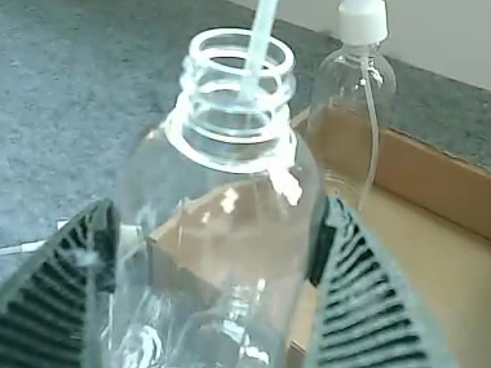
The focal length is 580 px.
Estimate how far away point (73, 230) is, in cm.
10.8
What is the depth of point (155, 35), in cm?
50.8
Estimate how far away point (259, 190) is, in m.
0.109
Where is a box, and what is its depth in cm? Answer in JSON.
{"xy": [482, 244], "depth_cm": 32.2}
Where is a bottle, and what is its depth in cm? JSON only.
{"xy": [221, 195], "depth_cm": 10.9}
